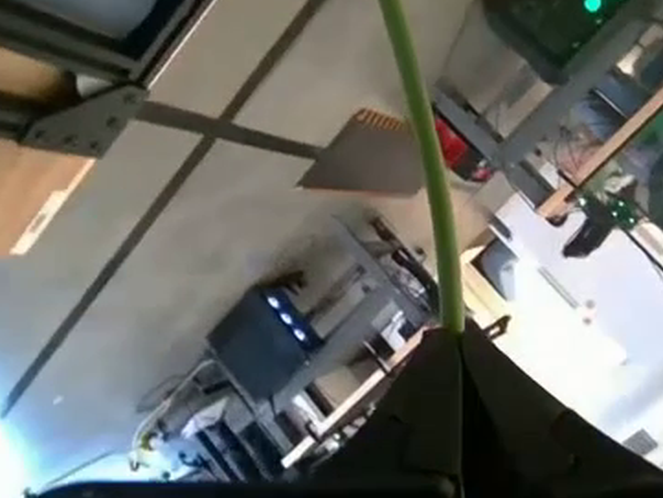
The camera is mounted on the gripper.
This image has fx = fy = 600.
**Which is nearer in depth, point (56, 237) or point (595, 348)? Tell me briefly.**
Point (56, 237), it seems.

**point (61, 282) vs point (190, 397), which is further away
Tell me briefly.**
I think point (190, 397).

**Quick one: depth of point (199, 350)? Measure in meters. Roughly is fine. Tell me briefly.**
Estimated at 3.5 metres.

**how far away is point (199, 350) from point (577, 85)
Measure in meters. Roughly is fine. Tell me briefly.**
Straight line: 2.5 metres.

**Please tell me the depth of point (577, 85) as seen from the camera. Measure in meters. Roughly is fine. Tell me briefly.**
About 2.4 metres from the camera.

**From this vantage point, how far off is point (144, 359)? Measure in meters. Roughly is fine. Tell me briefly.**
Depth: 3.1 metres.

